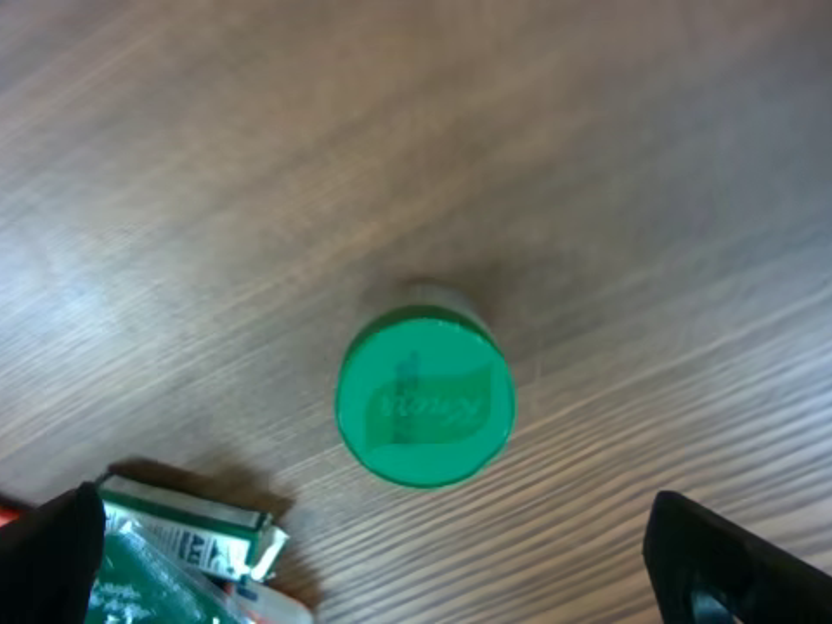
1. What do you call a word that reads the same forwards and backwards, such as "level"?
It is called a palindrome.
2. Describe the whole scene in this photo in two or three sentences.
The camera looks down at a wooden surface with visible grain, where a container with a round green top stands near the middle. Several small packaged items, some of them green and white, are clustered in the lower left. Dark gripper fingers show at the lower left and lower right edges.
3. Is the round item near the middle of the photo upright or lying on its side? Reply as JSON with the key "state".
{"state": "upright"}
4. In image terms, is the green-lidded jar located at (427, 397) left of the end effector?
No.
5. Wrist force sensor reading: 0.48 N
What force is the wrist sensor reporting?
The wrist sensor is reporting 0.48 N.
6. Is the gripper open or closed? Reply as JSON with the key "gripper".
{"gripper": "open"}
